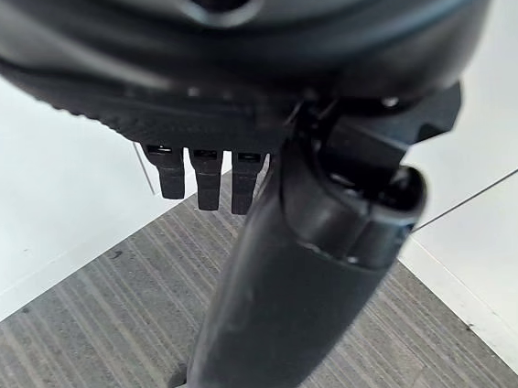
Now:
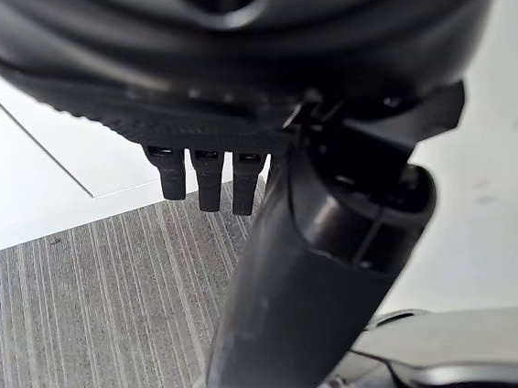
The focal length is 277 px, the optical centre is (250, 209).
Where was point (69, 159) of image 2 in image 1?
hidden
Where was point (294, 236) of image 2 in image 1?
on the gripper
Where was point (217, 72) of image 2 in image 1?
on the gripper
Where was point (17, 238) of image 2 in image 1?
[78, 262]
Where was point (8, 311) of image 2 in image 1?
[100, 334]
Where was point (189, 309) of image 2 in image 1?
hidden
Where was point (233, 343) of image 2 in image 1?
on the gripper
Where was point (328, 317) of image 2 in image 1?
on the gripper
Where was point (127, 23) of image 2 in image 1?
on the gripper
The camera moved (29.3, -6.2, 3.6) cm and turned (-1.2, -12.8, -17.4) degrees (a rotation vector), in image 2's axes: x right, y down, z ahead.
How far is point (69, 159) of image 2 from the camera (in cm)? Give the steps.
Match in image 1: hidden, so can't triangulate
Depth ≈ 49.7 cm
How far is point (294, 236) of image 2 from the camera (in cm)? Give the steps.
Match in image 1: it moves with the camera, so can't triangulate
Depth ≈ 5.5 cm
